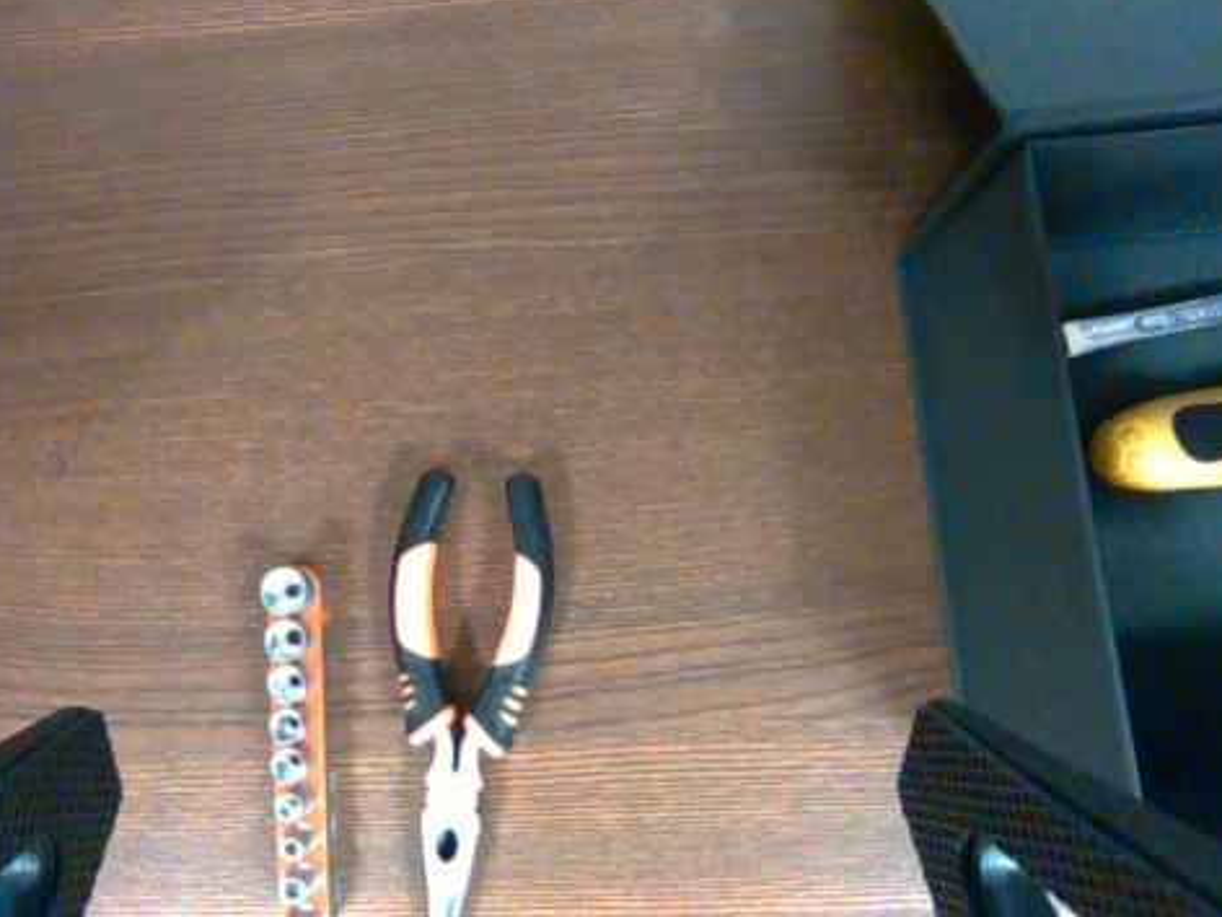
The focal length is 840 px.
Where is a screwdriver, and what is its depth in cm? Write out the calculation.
Pixel: (1205, 439)
Opposite edges: (1211, 390), (1217, 485)
Size in the image = sqrt((1217 - 1211)^2 + (485 - 390)^2) = 95 px
Actual size ≈ 2.9 cm
Distance from the camera = focal length * actual size / size in the image = 840 * 2.9 / 95 = 25.6 cm
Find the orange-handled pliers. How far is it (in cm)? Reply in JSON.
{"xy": [464, 734], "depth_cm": 27.3}
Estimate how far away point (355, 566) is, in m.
0.298
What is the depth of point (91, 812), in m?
0.091
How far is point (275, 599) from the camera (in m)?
0.276
